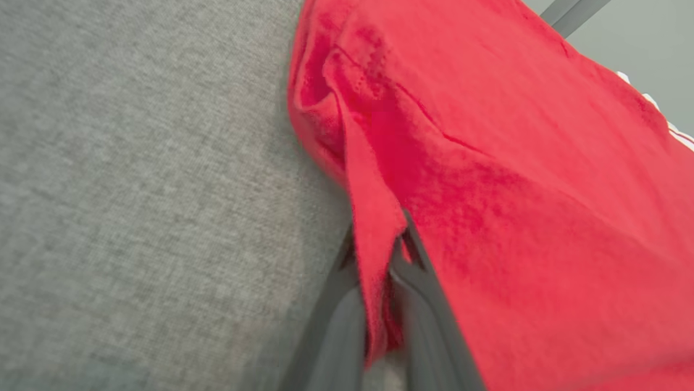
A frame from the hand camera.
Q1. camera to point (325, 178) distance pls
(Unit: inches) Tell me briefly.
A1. Point (325, 178) has a depth from the camera of 4.0 in.

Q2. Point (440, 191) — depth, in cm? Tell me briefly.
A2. From the viewpoint of this photo, point (440, 191) is 11.3 cm away.

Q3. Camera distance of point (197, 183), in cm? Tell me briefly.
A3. From the viewpoint of this photo, point (197, 183) is 8.6 cm away.

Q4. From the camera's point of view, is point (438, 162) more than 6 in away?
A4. no

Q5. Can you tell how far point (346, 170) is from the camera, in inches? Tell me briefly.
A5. The camera sees point (346, 170) at a depth of 3.9 in.

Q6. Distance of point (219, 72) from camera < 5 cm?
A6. no

